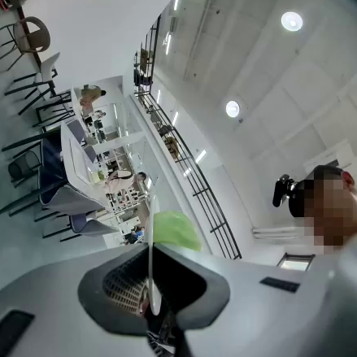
From the camera's point of view, is the surface at 261,193 or the dish @ 151,255 farther away?
1) the dish @ 151,255 2) the surface at 261,193
2) the surface at 261,193
Which is at a greater distance from the camera, the surface at 232,257 or the surface at 219,131?
1) the surface at 232,257 2) the surface at 219,131
2) the surface at 219,131
What's the range from the camera to the surface at 185,183?
1) 693 cm 2) 391 cm
2) 391 cm
